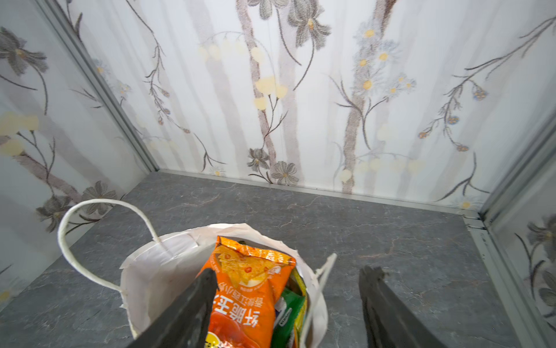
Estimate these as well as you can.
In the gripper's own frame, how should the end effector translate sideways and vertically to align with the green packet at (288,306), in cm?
In the gripper frame, pointing the fingers straight at the green packet at (288,306) calls for a shift of 0.5 centimetres right and 15.1 centimetres down.

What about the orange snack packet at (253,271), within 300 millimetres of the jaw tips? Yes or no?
Yes

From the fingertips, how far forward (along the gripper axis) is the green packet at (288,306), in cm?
Roughly 7.5 centimetres ahead of the tips.

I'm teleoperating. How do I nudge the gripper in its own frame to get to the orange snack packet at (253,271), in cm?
Shift 3.5 centimetres left, 11.9 centimetres down and 9.3 centimetres forward.

